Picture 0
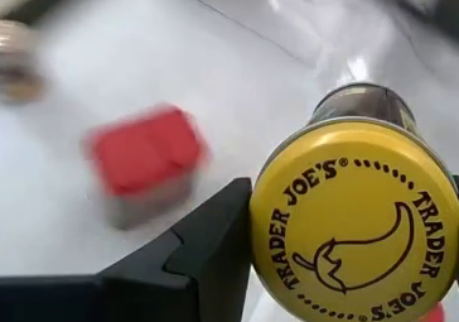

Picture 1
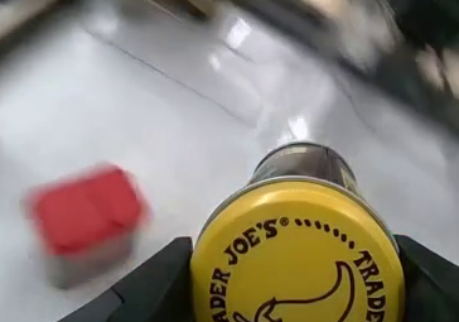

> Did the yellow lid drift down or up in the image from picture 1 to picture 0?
up
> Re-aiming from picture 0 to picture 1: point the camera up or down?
up
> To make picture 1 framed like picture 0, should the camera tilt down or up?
down
